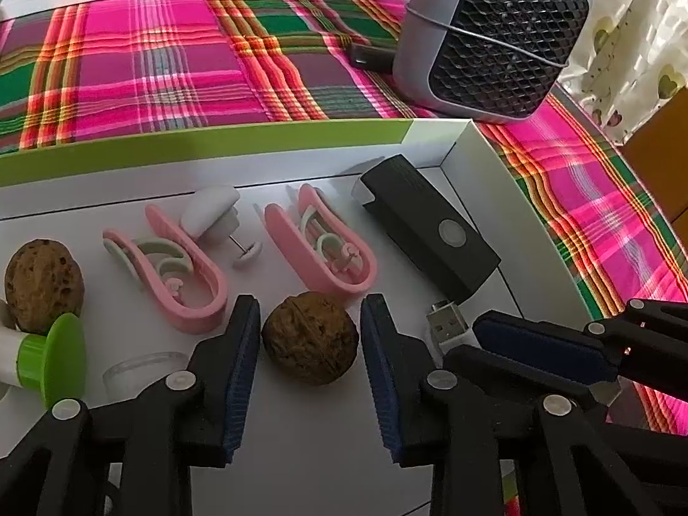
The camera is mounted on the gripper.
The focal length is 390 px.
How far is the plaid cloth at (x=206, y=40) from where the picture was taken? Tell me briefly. The z-distance from the camera to the plaid cloth at (x=206, y=40) is 230 millimeters.
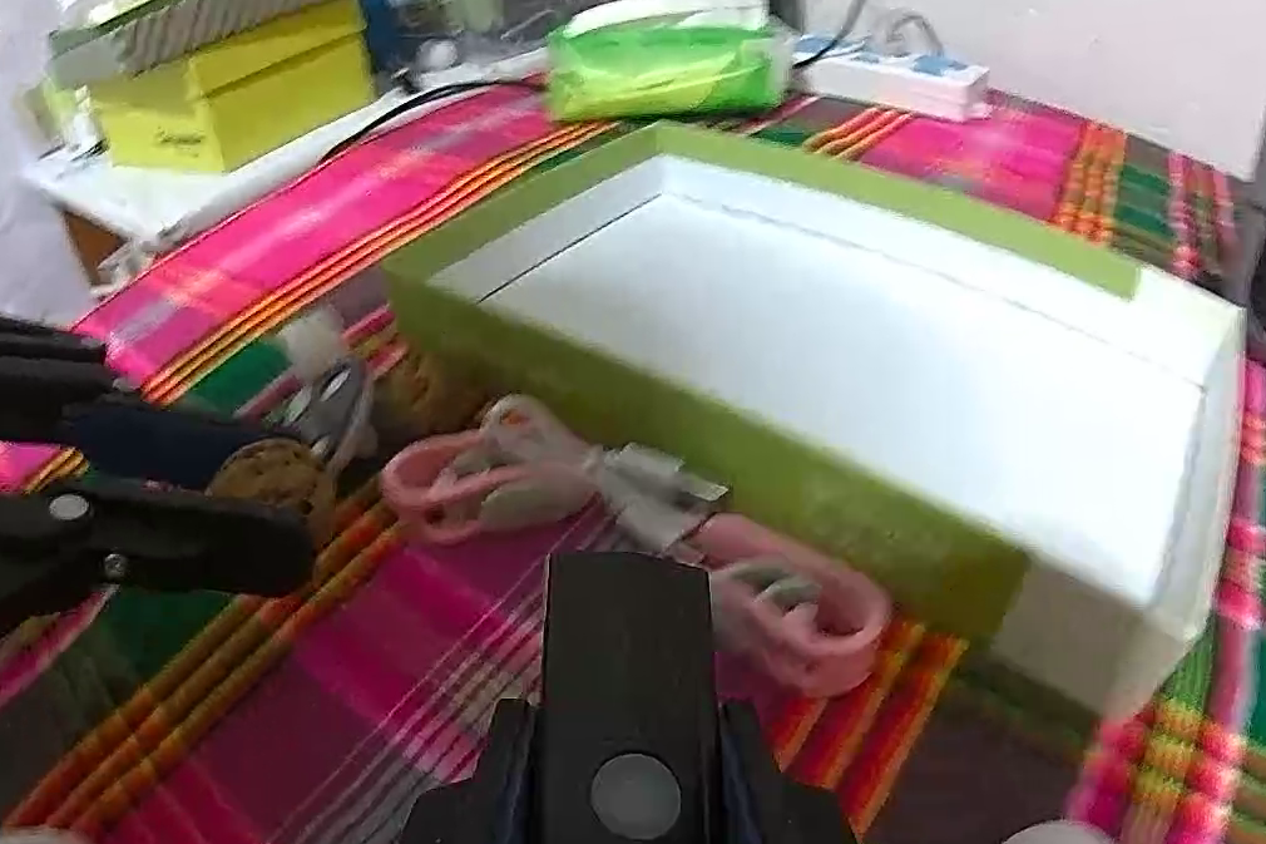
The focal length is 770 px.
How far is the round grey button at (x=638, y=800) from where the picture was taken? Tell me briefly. The z-distance from the camera to the round grey button at (x=638, y=800) is 102 millimeters.
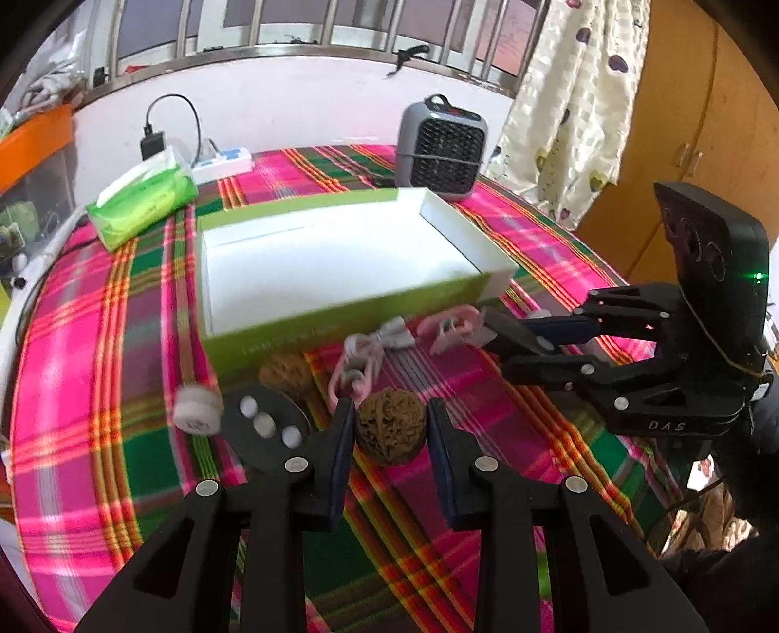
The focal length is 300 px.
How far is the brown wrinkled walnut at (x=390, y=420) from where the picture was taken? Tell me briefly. The z-distance from the camera to the brown wrinkled walnut at (x=390, y=420) is 105 millimeters.
